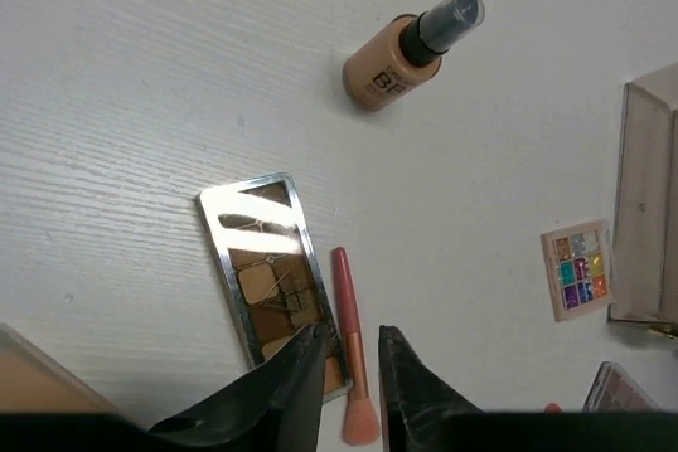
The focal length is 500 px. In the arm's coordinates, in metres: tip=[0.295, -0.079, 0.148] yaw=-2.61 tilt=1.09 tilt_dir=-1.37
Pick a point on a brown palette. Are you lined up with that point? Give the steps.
Brown palette: at (253, 218)
Going straight down, the gripper lands at: (226, 332)
Error right in the image ≈ 0.010 m
Error up in the image ≈ 0.061 m
Image right, in the arm's axes = (cos(yaw), sin(yaw)) = (cos(-2.61), sin(-2.61)) = (-0.862, -0.507)
Image up, in the arm's axes = (-sin(yaw), cos(yaw)) = (0.507, -0.862)
Move = error right × image right + error up × image up = 0.010 × (-0.862, -0.507) + 0.061 × (0.507, -0.862) = (0.022, -0.058) m
Goal = tip + move = (0.295, -0.079) + (0.022, -0.058) = (0.317, -0.137) m
Distance to move = √(0.022² + (-0.058)²) = 0.062 m
Lined up (within 0.02 m)? 0.062 ≥ 0.02, so no
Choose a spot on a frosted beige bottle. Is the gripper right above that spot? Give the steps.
Frosted beige bottle: at (401, 57)
Going straight down, the gripper lands at: (226, 332)
Error right in the image ≈ 0.069 m
Error up in the image ≈ 0.145 m
Image right, in the arm's axes = (cos(yaw), sin(yaw)) = (cos(-2.61), sin(-2.61)) = (-0.862, -0.507)
Image up, in the arm's axes = (-sin(yaw), cos(yaw)) = (0.507, -0.862)
Move = error right × image right + error up × image up = 0.069 × (-0.862, -0.507) + 0.145 × (0.507, -0.862) = (0.014, -0.160) m
Goal = tip + move = (0.295, -0.079) + (0.014, -0.160) = (0.309, -0.239) m
Distance to move = √(0.014² + (-0.160)²) = 0.161 m
Lined up (within 0.02 m)? 0.161 ≥ 0.02, so no
